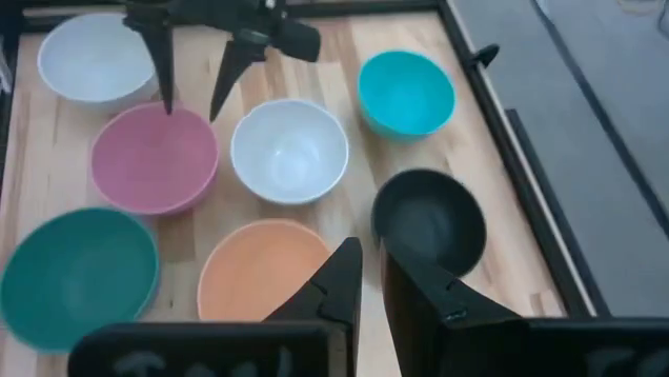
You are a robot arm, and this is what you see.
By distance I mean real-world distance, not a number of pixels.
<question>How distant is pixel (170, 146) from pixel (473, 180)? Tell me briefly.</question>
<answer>Between pixel (473, 180) and pixel (170, 146), the distance is 0.464 m.</answer>
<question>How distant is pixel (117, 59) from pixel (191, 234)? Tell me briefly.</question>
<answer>Between pixel (191, 234) and pixel (117, 59), the distance is 0.298 m.</answer>
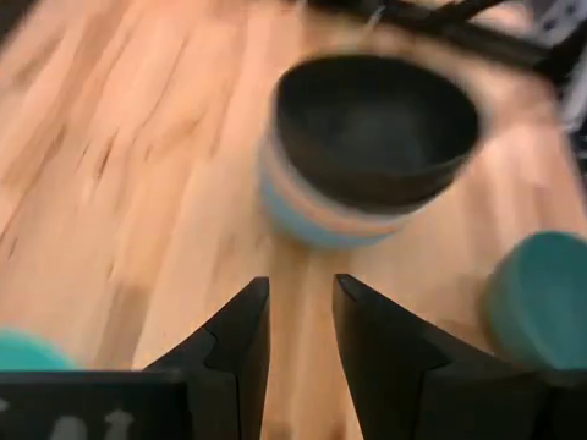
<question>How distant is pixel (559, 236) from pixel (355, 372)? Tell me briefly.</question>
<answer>Between pixel (355, 372) and pixel (559, 236), the distance is 0.393 m.</answer>
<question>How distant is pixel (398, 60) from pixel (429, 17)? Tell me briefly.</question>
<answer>Between pixel (429, 17) and pixel (398, 60), the distance is 0.360 m.</answer>
